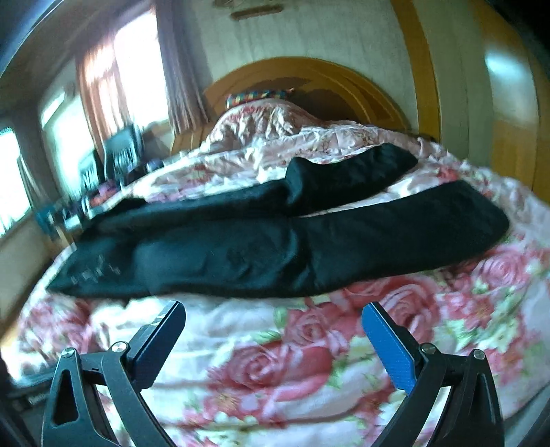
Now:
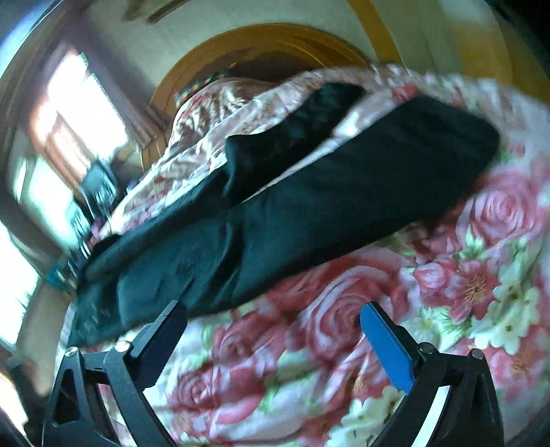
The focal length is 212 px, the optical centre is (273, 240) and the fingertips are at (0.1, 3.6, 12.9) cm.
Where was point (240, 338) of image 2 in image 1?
[317, 321]
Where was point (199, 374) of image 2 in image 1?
[263, 350]
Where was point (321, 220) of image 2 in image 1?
[381, 249]
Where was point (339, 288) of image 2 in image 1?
[399, 296]
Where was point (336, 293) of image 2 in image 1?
[397, 299]
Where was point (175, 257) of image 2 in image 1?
[222, 243]
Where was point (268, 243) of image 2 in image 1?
[337, 255]
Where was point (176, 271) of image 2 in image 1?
[227, 255]
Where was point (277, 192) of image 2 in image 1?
[340, 220]
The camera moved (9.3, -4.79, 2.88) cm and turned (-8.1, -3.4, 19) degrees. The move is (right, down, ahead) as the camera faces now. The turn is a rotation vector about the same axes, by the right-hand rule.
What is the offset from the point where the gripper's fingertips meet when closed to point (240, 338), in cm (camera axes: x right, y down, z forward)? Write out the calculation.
Same point in image 1: (317, 321)
Lens distortion: too large to triangulate
Depth: about 15.5 cm
Right of the camera: about -2.6 cm
Down from the camera: about 7.9 cm
From the fingertips = (right, down, depth) - fingertips = (-2.6, 7.9, 15.5) - (0.1, 3.6, 12.9) = (-2.7, 4.3, 2.6) cm
Between the fingers? no
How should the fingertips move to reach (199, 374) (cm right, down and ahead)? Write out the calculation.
Same point in image 1: (263, 350)
Lens distortion: too large to triangulate
Depth: about 14.8 cm
Right of the camera: about -6.3 cm
Down from the camera: about 11.6 cm
From the fingertips = (right, down, depth) - fingertips = (-6.3, 11.6, 14.8) - (0.1, 3.6, 12.9) = (-6.4, 8.0, 1.9) cm
Between the fingers? no
